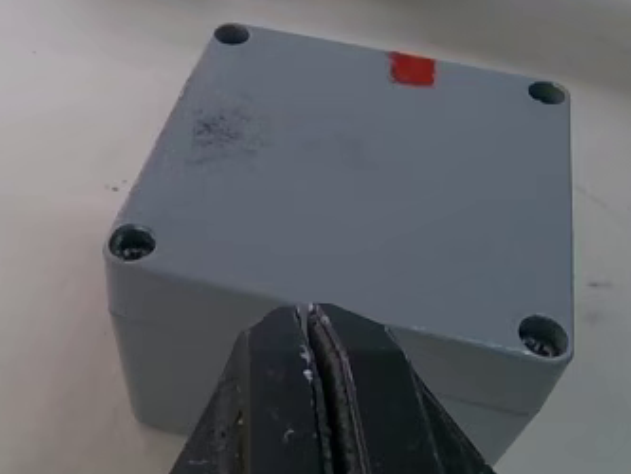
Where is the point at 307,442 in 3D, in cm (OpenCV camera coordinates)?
(-0.1, 1.9, 6.7)

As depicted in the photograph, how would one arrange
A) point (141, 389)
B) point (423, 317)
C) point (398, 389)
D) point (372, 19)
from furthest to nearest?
point (372, 19) > point (141, 389) > point (423, 317) > point (398, 389)

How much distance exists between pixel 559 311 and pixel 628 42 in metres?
0.193

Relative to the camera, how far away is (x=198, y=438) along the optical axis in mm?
72

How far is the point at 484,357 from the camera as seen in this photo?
117 millimetres

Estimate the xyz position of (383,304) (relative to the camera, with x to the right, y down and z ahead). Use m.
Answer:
(0.010, 0.010, 0.116)

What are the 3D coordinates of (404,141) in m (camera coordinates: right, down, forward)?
(0.016, -0.018, 0.145)

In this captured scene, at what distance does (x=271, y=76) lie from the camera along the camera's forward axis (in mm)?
155

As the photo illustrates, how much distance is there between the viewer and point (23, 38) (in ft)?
0.797

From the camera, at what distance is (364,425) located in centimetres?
6.8

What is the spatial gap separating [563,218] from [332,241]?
0.040 metres

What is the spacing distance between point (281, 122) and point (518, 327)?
5.9 centimetres

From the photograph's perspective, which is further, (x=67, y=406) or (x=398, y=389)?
(x=67, y=406)

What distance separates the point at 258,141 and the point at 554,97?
6.2 centimetres

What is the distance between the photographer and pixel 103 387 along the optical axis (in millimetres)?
162

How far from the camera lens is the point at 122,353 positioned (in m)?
0.136

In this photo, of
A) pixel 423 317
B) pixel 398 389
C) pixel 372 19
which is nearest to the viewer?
pixel 398 389

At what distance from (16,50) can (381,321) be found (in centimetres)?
18.1

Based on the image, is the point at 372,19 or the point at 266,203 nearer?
the point at 266,203

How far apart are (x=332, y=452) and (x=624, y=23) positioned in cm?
26.6

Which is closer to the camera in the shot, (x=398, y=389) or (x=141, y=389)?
(x=398, y=389)

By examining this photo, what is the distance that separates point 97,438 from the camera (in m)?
0.154

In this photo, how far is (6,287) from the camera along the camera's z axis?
177mm
